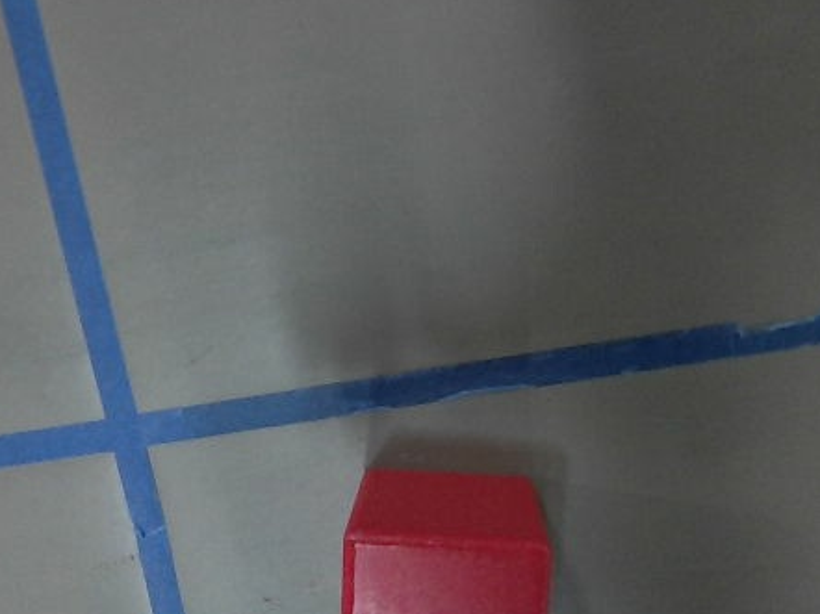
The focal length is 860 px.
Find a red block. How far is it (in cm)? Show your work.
Pixel: (446, 601)
Endpoints: (343, 591), (548, 604)
Apparent size = sqrt((548 - 343)^2 + (604 - 591)^2) = 205 px
True size: about 4.8 cm
Distance = focal length * true size / apparent size = 860 * 4.8 / 205 = 20.1 cm
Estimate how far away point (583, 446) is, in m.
0.24
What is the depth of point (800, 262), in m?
0.23
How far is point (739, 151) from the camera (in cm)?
22.1
